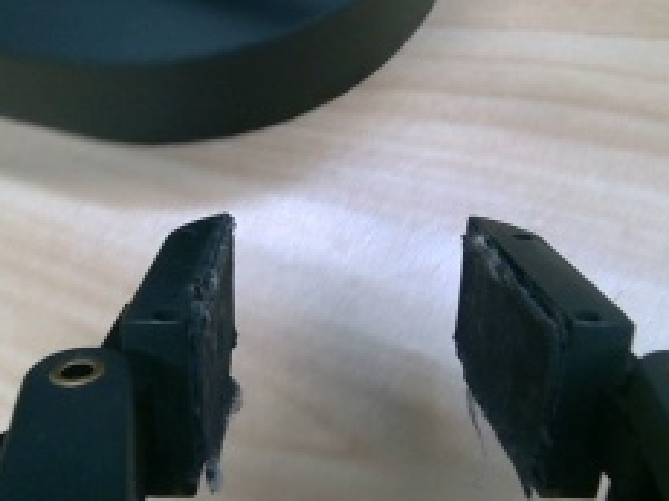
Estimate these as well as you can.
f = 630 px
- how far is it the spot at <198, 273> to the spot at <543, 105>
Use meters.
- 0.10 m.
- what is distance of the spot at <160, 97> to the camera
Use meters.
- 0.13 m.
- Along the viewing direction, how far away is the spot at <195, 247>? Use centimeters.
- 9 cm.
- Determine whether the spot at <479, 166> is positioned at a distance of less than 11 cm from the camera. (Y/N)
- N.
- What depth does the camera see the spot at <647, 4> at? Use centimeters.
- 16 cm.
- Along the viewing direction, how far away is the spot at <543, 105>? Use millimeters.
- 152 mm.
